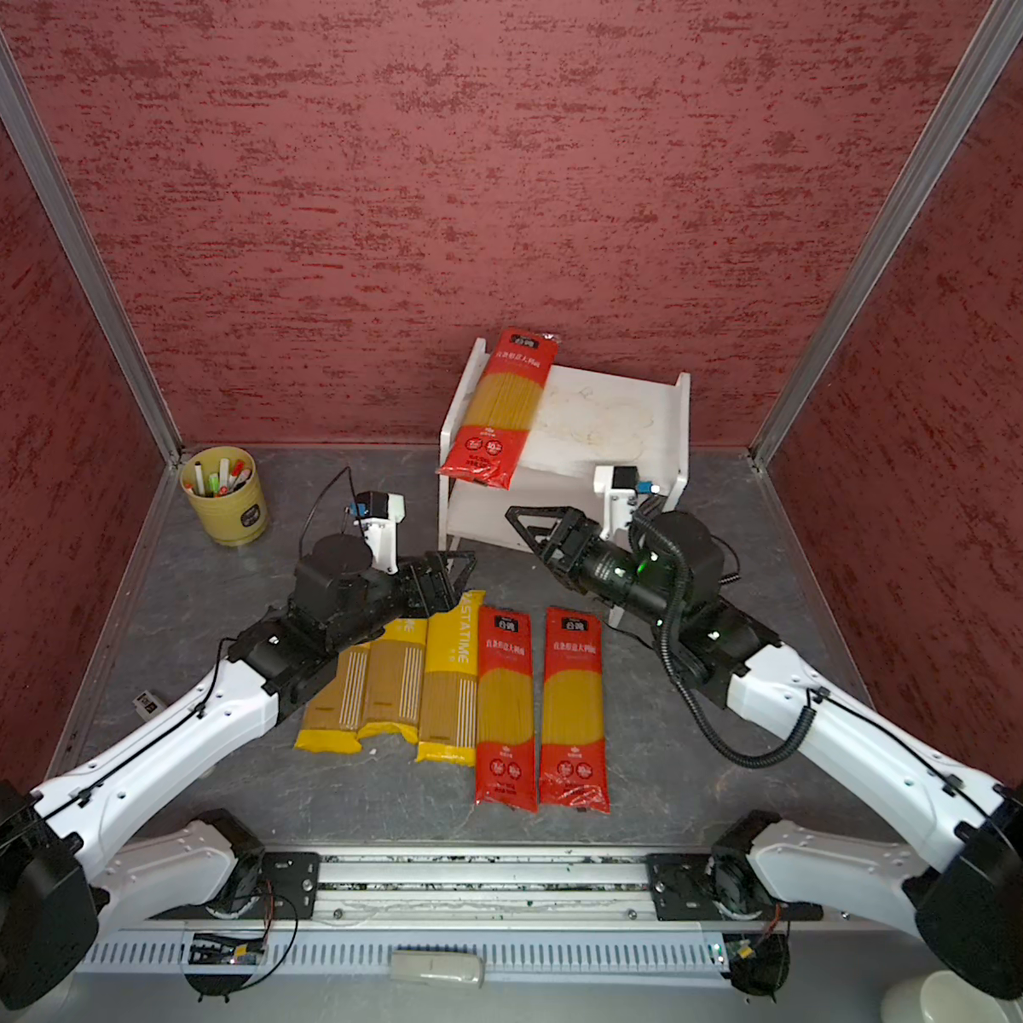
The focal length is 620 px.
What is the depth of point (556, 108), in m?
0.788
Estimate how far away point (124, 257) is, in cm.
95.6
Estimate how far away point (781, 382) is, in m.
1.137
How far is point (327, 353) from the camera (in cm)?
108.5
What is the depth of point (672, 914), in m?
0.735
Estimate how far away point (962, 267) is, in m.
0.803
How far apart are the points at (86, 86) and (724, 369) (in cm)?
105.8
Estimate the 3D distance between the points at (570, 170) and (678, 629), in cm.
64.0
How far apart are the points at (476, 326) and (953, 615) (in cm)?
79.2
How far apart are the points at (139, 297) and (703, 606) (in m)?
0.959
